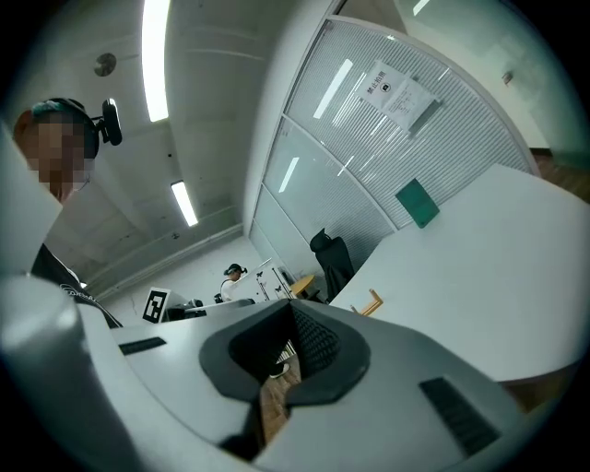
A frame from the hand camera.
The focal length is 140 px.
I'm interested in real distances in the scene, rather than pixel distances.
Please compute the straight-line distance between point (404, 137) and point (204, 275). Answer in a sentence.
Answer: Point (404, 137) and point (204, 275) sit about 4.557 meters from each other.
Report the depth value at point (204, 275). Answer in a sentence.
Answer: Point (204, 275) is at a depth of 3.364 meters.
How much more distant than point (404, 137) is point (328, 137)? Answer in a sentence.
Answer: The range offset of point (328, 137) beyond point (404, 137) is 0.415 meters.
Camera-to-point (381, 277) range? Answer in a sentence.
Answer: From where the picture was taken, point (381, 277) is about 0.594 meters away.
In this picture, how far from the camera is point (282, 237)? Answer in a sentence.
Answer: The depth of point (282, 237) is 2.474 meters.
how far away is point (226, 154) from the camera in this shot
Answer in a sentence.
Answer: In this image, the depth of point (226, 154) is roughly 2.651 meters.
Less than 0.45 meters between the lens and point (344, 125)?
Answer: nope
